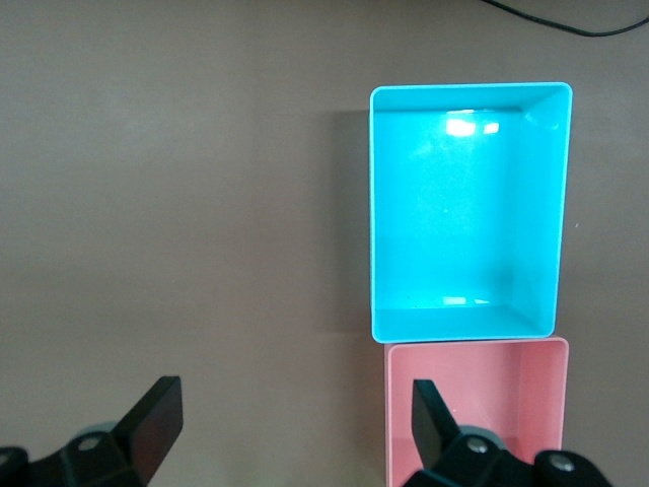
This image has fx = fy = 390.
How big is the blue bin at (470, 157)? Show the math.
Physical span: about 32.0 cm
Opposite edges: (470, 85), (473, 339)
Span in pixels = sqrt((473 - 470)^2 + (339 - 85)^2) = 254 px
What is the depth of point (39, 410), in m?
0.627
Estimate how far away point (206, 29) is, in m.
0.535
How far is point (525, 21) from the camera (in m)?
0.537
